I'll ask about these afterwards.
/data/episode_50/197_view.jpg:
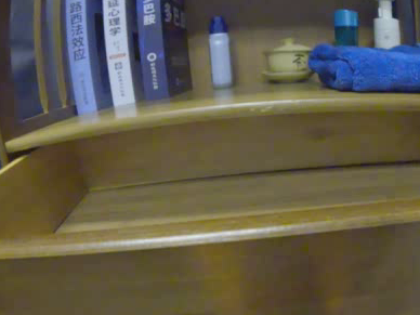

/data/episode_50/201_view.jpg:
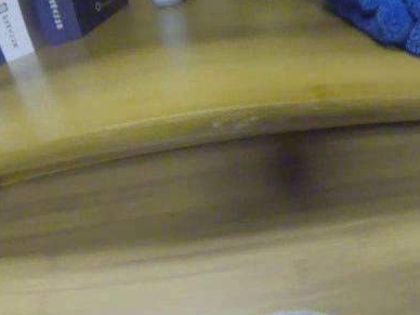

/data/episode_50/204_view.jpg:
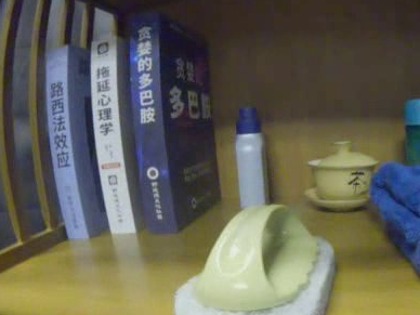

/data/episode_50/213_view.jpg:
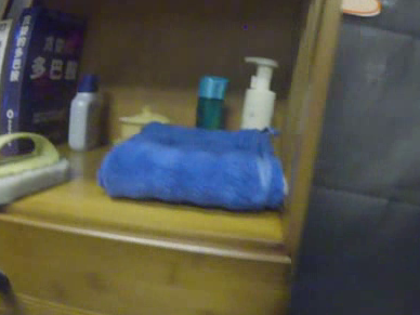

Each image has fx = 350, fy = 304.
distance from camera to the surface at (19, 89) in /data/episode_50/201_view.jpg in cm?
Approximately 21.6 cm.

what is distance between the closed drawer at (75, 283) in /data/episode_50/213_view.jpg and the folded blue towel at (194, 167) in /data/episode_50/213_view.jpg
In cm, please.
Approximately 15.4 cm.

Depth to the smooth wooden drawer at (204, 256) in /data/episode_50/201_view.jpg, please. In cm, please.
Approximately 22.4 cm.

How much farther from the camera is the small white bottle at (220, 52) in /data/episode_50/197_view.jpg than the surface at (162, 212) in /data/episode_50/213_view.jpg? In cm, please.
24.9 cm.

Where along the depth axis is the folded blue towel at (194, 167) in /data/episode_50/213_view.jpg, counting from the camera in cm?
Approximately 31.1 cm.

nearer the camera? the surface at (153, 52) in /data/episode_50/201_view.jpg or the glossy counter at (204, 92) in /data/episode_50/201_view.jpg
The glossy counter at (204, 92) in /data/episode_50/201_view.jpg.

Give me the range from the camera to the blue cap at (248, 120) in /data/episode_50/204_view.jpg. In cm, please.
Approximately 40.5 cm.

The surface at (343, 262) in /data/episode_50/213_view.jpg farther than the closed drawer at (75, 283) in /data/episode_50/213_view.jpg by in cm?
Approximately 39.9 cm.

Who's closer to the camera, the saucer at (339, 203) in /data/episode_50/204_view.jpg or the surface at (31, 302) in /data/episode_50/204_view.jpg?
The surface at (31, 302) in /data/episode_50/204_view.jpg.

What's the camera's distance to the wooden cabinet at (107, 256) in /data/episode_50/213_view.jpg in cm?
Approximately 26.0 cm.

